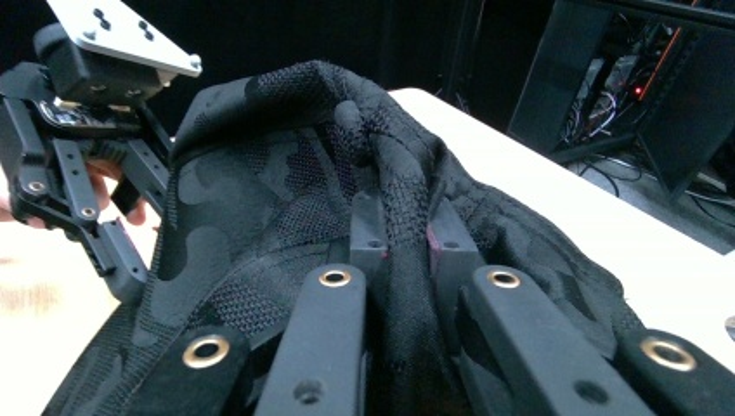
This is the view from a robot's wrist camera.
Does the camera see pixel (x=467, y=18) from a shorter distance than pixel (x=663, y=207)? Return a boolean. True
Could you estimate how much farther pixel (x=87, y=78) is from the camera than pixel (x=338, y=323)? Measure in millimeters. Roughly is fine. 129 mm.
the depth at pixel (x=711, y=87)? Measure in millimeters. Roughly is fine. 1287 mm.
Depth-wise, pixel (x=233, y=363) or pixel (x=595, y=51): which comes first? Pixel (x=233, y=363).
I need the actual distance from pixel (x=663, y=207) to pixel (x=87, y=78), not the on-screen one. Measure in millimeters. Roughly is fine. 1833 mm.
